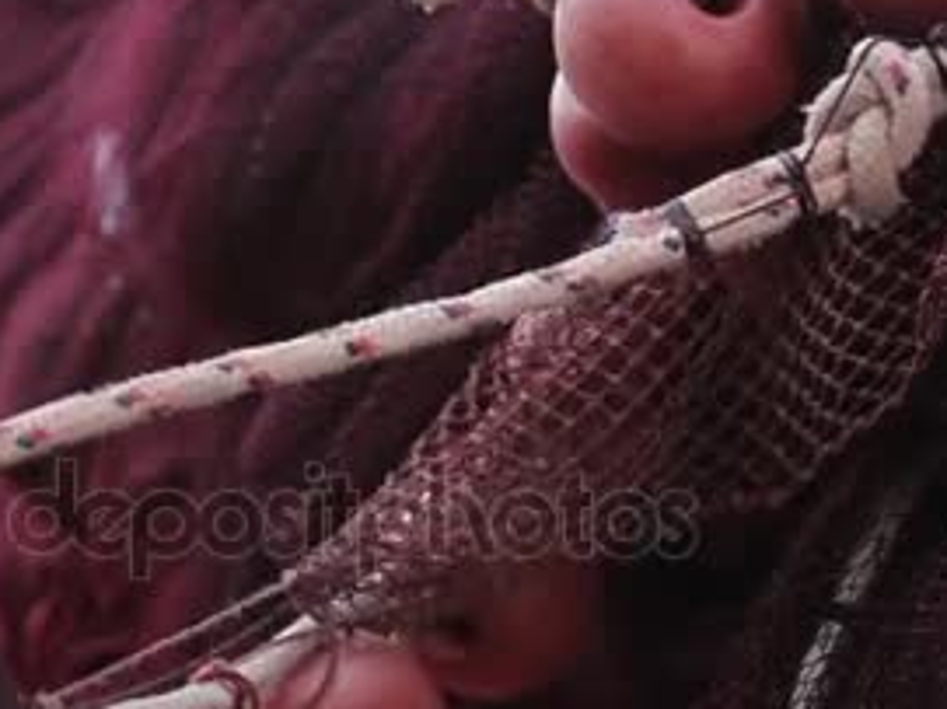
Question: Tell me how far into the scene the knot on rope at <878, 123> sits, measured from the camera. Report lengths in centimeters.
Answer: About 169.1 cm.

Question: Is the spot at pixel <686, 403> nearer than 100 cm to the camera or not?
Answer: Nope.

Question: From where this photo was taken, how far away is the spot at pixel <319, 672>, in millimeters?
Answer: About 1862 mm.

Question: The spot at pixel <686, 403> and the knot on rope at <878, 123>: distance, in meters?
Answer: About 0.171 m.

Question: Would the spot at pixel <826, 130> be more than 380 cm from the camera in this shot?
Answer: Nope.

